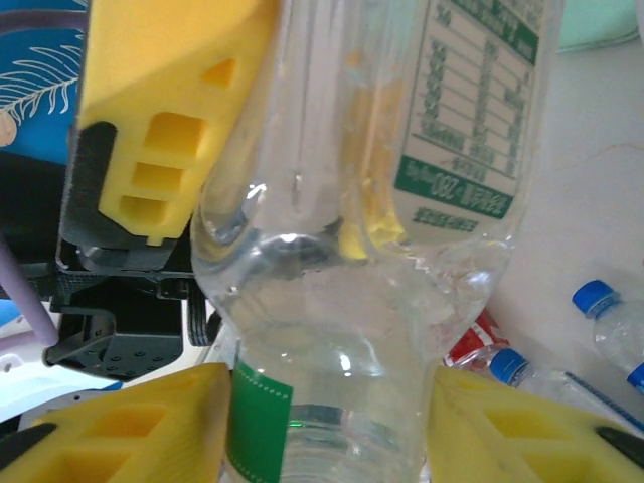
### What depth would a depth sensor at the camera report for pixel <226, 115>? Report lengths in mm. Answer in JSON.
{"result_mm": 71}

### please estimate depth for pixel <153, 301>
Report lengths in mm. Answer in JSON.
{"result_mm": 225}

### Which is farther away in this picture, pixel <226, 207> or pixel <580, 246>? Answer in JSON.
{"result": "pixel <580, 246>"}

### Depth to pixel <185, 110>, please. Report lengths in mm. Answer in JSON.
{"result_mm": 68}

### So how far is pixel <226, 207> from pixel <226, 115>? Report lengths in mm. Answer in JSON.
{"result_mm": 18}

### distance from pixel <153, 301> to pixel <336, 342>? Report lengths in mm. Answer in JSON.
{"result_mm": 191}

